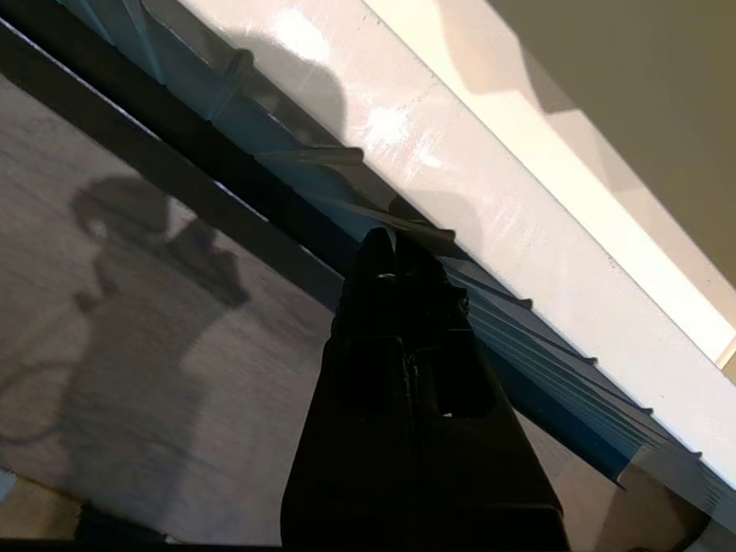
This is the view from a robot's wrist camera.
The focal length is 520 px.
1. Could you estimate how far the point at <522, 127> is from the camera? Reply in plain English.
The point at <522, 127> lies at roughly 234 mm from the camera.
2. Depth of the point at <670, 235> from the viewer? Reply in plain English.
The picture puts the point at <670, 235> at a depth of 272 mm.
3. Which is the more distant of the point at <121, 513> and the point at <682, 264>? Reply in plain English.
Of the pair the point at <121, 513> and the point at <682, 264>, the one farther out is the point at <121, 513>.
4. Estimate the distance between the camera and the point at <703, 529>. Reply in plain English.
The point at <703, 529> lies at roughly 816 mm from the camera.
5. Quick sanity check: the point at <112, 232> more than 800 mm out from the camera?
No.
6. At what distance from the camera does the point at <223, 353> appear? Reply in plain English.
The distance from the camera to the point at <223, 353> is 517 mm.
